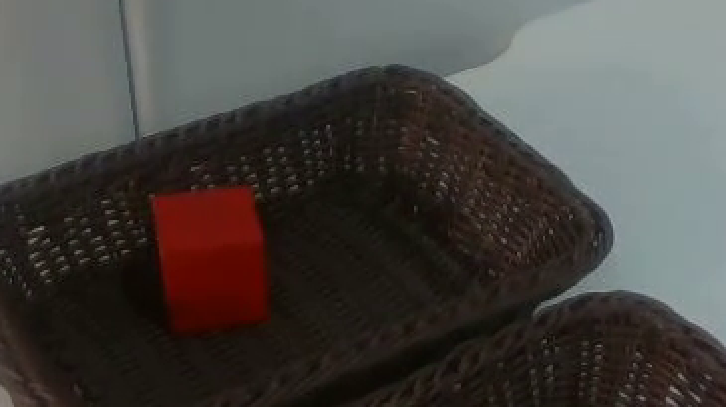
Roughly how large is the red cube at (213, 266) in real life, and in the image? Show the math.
True size ≈ 6.8 cm
Opposite edges: (202, 190), (222, 328)
Size in the image = √((222 - 202)² + (328 - 190)²) = 139 px
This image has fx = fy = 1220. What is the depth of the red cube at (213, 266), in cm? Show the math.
Distance = focal length × true size / size in the image = 1220 × 6.8 / 139 = 59.7 cm
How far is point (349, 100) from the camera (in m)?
0.672
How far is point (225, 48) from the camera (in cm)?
72.8
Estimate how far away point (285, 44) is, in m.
0.750
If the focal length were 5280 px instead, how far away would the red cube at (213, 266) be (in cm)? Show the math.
Distance = focal length × true size / size in the image = 5280 × 6.8 / 139 = 258.3 cm
